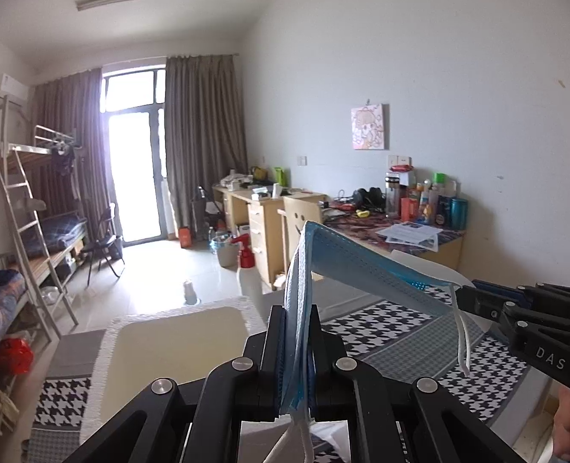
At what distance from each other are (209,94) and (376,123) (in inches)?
112.23

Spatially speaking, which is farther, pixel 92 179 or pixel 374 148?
pixel 92 179

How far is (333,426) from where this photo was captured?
251 mm

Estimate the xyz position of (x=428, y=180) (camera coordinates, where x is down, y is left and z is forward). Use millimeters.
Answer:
(-271, -736, 1193)

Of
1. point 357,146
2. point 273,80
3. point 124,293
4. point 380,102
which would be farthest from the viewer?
point 273,80

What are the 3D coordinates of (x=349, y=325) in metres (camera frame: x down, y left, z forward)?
(0.184, -0.126, 0.480)

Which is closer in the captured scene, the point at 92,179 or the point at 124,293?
the point at 124,293

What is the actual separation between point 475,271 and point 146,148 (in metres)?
3.964

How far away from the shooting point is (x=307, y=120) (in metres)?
2.214

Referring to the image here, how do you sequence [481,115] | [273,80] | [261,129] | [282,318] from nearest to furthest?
[282,318] → [481,115] → [273,80] → [261,129]

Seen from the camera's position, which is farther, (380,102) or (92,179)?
(92,179)

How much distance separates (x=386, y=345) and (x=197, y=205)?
123.95 inches

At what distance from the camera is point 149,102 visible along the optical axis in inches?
123.83

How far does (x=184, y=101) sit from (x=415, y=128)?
320.5 centimetres

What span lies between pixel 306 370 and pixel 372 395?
28 millimetres

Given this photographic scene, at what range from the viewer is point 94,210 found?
2.902 metres

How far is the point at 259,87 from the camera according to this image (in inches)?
118.09

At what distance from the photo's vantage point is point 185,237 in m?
3.259

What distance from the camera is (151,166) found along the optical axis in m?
3.384

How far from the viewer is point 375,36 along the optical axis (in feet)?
4.203

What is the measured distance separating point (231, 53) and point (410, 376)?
14.299ft

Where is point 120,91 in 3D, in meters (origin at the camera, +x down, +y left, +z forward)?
(-2.088, 2.407, 2.890)

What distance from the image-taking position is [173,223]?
142.80 inches
